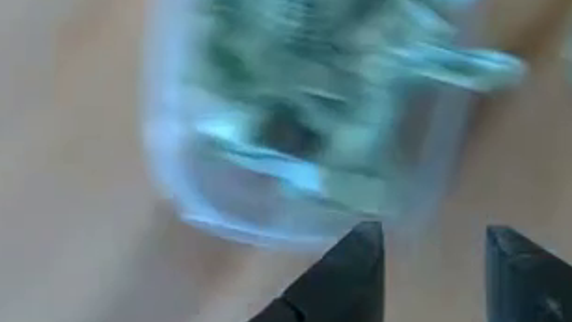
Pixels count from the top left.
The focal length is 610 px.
- the spot at pixel (388, 170) to the spot at pixel (537, 161) straight line (cm): 6.9
- larger camera distance the spot at pixel (293, 6) or the spot at pixel (537, 161): spot at pixel (537, 161)
- the spot at pixel (388, 170) camera range (cm): 20.9
- the spot at pixel (423, 263) depth from viewpoint (cm): 23.8
- closer: the spot at pixel (515, 306) or the spot at pixel (446, 239): spot at pixel (515, 306)
- the spot at pixel (483, 200) distance from lens (cm): 23.5
